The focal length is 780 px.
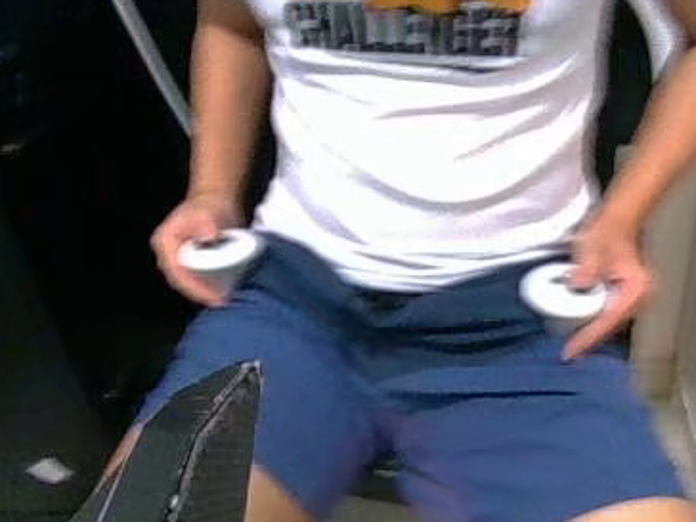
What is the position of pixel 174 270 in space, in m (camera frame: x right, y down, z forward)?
(-0.144, 0.008, 0.677)

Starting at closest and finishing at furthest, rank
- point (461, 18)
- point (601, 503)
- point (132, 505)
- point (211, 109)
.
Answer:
point (132, 505), point (601, 503), point (461, 18), point (211, 109)

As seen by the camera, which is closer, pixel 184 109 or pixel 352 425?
pixel 352 425

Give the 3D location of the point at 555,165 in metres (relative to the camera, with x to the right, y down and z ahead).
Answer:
(0.173, -0.080, 0.641)

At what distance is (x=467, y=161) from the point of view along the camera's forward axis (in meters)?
0.612

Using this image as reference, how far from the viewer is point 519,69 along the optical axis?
58.8 cm

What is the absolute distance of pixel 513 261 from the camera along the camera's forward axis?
63.8cm

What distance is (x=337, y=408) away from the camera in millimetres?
627

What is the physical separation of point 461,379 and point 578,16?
28.8cm

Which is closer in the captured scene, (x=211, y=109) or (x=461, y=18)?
(x=461, y=18)

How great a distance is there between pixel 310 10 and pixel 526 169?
8.19 inches

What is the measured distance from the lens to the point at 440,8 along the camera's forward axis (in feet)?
1.862

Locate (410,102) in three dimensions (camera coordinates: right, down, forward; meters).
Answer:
(0.049, -0.122, 0.604)

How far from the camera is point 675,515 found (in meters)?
0.484

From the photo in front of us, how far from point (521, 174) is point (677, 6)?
0.665 ft

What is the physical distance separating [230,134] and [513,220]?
30.4cm

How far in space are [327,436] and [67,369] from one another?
41.5cm

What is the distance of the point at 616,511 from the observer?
0.488 metres

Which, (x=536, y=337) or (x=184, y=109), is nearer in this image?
(x=536, y=337)

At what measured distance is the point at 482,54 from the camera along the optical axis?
58.1 cm

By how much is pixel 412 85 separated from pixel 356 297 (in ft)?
0.569

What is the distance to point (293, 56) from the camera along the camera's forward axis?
64.1 cm

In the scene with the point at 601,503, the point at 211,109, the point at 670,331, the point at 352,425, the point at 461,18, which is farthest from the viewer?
the point at 670,331
